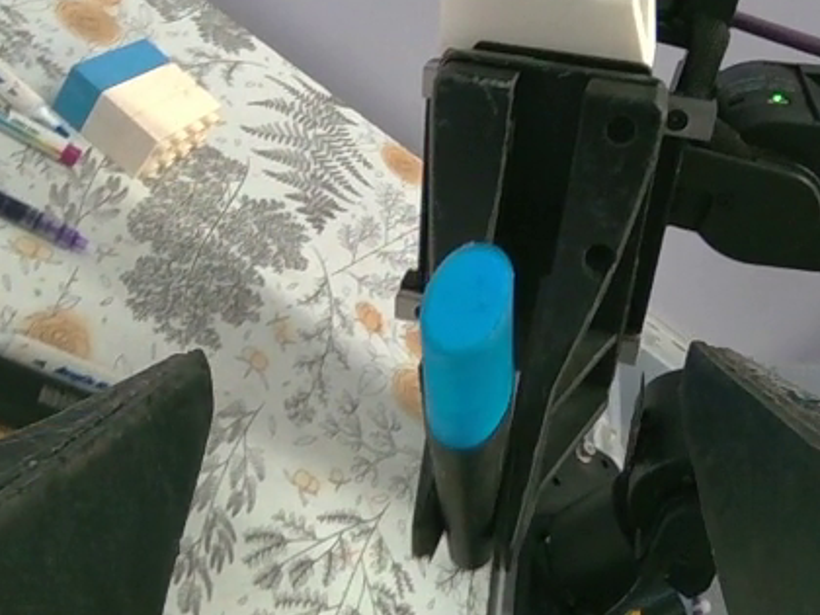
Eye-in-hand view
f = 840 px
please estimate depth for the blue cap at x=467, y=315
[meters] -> The camera is 0.150 m from the blue cap at x=467, y=315.
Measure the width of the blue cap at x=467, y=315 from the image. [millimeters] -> I'd put it at 17 mm.
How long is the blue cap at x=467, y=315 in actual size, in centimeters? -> Around 4.1 cm long.
